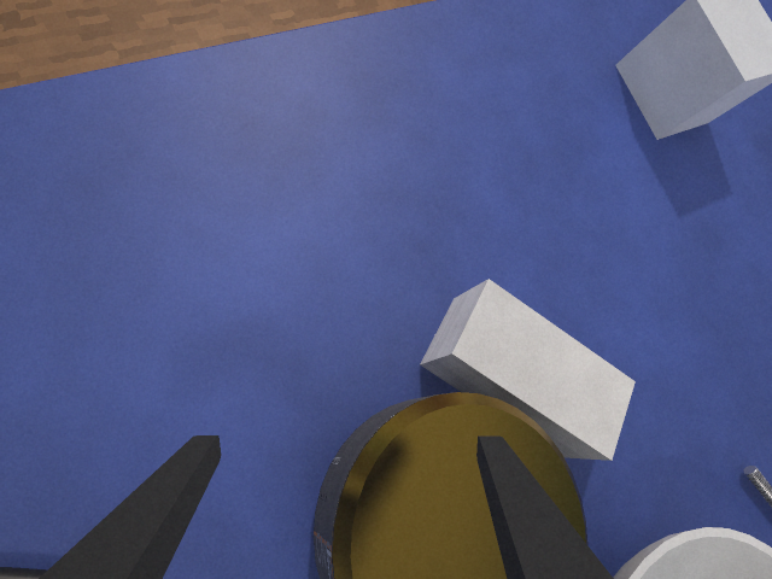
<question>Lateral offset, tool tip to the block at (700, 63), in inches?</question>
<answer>6.5 in to the right</answer>
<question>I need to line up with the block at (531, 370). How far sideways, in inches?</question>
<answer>2.4 in to the right</answer>
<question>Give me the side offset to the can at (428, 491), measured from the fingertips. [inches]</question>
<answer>0.8 in to the right</answer>
